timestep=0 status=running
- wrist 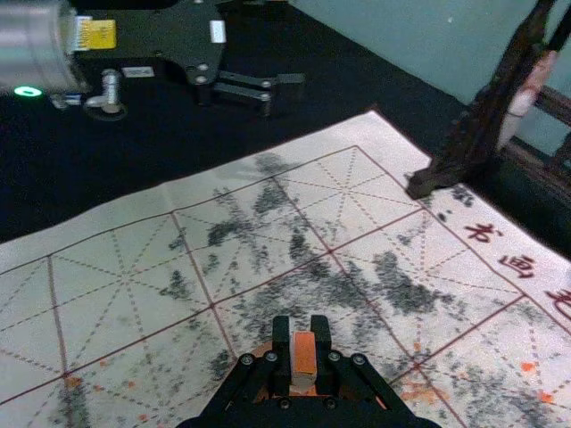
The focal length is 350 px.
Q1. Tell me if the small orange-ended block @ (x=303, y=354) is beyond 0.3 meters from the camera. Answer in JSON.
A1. {"estimate": false}

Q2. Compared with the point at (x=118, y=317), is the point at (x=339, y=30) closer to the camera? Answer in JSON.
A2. {"estimate": false}

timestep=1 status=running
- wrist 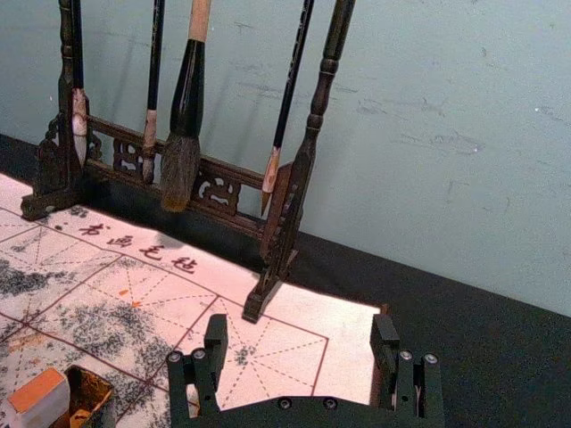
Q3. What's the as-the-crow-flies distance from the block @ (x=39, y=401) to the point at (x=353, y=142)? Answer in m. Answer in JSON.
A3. {"estimate_m": 0.350}

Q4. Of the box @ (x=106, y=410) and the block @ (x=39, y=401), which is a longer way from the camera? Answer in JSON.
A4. {"estimate": "box"}

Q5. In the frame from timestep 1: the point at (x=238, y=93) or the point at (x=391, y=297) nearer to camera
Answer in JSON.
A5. {"estimate": "point at (x=391, y=297)"}

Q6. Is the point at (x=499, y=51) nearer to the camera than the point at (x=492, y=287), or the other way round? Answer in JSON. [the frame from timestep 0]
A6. {"estimate": "point at (x=492, y=287)"}

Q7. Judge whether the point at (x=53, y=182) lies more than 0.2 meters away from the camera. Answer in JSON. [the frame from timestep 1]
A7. {"estimate": true}

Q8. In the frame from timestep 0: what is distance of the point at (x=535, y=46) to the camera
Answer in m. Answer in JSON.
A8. {"estimate_m": 0.219}

